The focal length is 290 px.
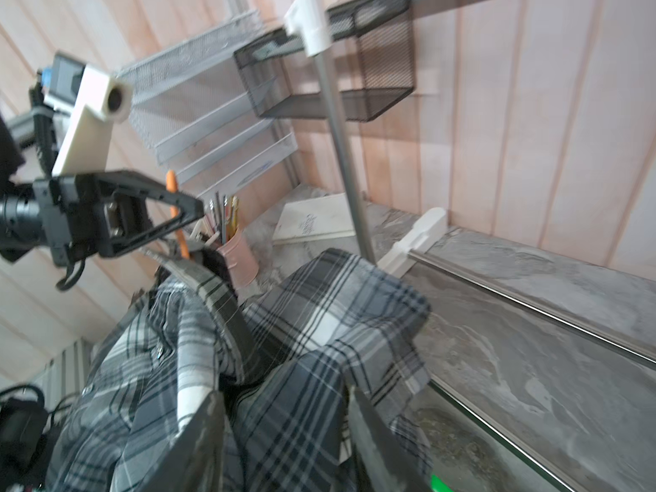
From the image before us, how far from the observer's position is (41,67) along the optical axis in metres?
0.47

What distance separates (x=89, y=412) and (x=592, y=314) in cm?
58.2

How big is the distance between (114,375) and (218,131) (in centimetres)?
57.3

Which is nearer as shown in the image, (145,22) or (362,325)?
(362,325)

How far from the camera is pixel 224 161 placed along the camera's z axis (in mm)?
705

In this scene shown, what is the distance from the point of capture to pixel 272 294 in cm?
33.3

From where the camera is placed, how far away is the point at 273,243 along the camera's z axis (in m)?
0.72

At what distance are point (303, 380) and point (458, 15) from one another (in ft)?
1.64

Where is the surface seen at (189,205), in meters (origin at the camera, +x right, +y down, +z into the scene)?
(-0.118, -0.032, 0.226)

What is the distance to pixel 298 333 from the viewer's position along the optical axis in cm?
27.8

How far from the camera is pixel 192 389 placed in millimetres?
167

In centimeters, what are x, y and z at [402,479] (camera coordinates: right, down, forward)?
(1.4, 4.2, 5.8)

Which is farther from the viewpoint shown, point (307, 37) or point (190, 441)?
point (307, 37)

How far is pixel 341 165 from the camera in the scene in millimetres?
381

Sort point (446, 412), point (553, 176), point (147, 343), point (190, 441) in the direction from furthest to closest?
point (553, 176) → point (446, 412) → point (147, 343) → point (190, 441)

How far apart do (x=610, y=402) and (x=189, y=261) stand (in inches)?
17.83

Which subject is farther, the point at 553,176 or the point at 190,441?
the point at 553,176

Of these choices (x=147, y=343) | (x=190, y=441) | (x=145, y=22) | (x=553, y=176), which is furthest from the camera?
(x=145, y=22)

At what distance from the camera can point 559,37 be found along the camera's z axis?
38.3 centimetres

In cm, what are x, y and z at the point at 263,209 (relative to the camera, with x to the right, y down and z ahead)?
(-20.8, -10.7, 86.8)

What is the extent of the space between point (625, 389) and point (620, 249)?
19.1cm

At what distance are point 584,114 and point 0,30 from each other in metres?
0.92

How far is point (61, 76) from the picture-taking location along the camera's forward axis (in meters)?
0.19
